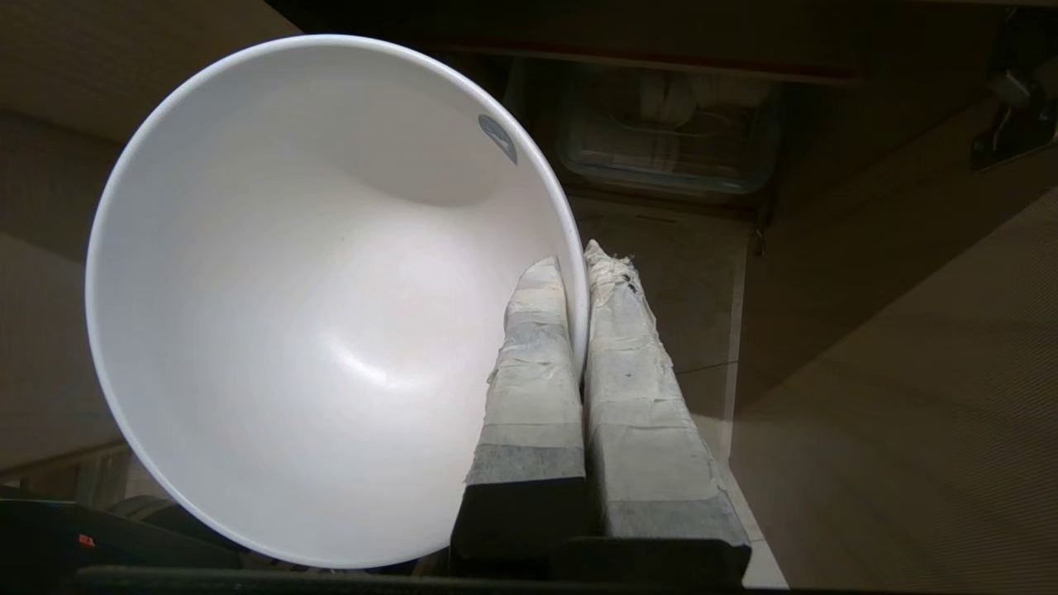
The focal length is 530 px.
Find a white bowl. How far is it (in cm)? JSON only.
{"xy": [315, 297], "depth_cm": 16.5}
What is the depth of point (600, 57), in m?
0.58
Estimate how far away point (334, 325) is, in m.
0.17
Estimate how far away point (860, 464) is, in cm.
41.5
